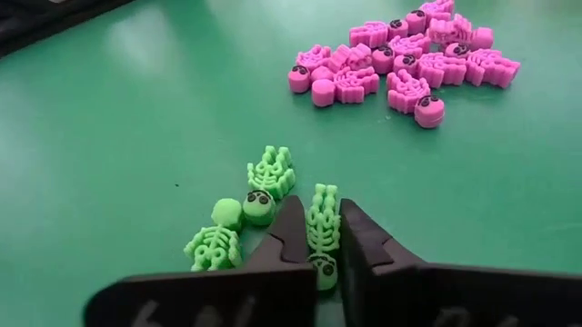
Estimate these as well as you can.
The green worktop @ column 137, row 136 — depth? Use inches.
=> The green worktop @ column 137, row 136 sits about 6.5 in away.
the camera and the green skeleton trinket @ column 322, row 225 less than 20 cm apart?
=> Yes
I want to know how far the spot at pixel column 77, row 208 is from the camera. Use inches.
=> Estimated at 5.5 in.
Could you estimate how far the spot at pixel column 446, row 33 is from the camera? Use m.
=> 0.163 m.
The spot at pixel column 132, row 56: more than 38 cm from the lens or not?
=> No
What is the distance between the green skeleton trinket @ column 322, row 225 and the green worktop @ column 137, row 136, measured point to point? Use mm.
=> ~123 mm
